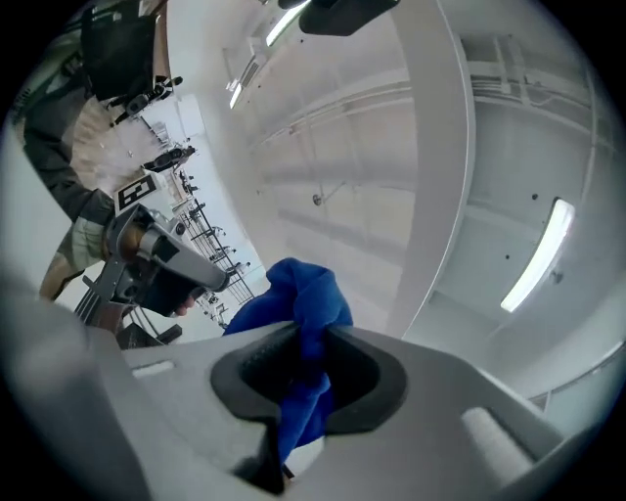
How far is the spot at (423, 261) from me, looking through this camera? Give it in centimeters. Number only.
74.8
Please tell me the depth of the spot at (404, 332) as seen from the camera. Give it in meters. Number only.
1.176
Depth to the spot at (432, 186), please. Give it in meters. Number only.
0.528
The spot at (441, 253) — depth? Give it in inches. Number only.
25.0
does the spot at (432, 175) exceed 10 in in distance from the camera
yes
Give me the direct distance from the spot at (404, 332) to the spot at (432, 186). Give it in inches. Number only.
51.2
